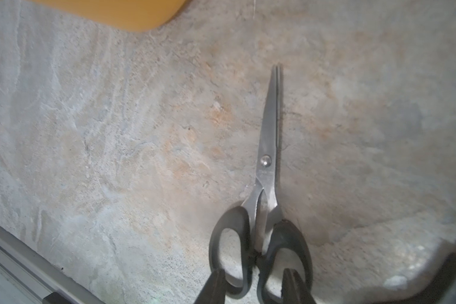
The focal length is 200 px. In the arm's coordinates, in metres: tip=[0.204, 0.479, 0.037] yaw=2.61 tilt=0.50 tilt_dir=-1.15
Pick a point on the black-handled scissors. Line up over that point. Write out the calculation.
Black-handled scissors: at (266, 175)
Going straight down, the gripper lands at: (266, 258)
Offset right in the picture ≈ -0.001 m
Offset up in the picture ≈ 0.041 m
Picture right, in the arm's axes = (cos(yaw), sin(yaw)) = (cos(2.61), sin(2.61)) = (-0.862, 0.507)
Picture up, in the arm's axes = (-sin(yaw), cos(yaw)) = (-0.507, -0.862)
Move = offset right × picture right + offset up × picture up = -0.001 × (-0.862, 0.507) + 0.041 × (-0.507, -0.862) = (-0.020, -0.036) m
Goal = tip + move = (0.204, 0.479) + (-0.020, -0.036) = (0.184, 0.443) m
Length of the move = √((-0.020)² + (-0.036)²) = 0.041 m
Lined up already (within 0.02 m)? 0.041 ≥ 0.02, so no
